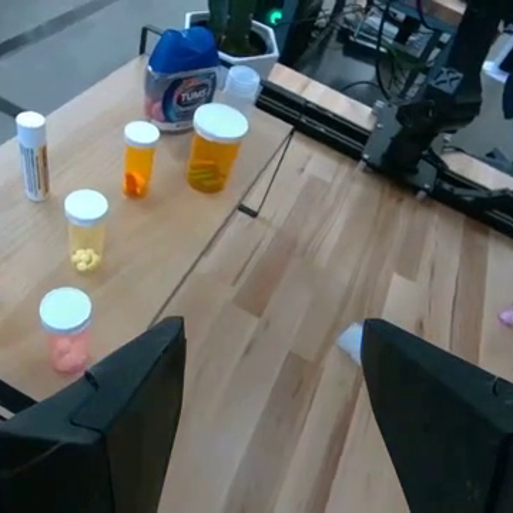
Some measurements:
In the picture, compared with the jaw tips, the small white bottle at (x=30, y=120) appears higher.
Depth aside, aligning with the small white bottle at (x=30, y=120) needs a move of 15.7 centimetres to the left and 3.8 centimetres up.
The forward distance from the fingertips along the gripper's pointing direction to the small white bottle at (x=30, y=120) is 23.5 centimetres.
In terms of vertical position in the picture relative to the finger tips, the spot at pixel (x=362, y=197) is further up.
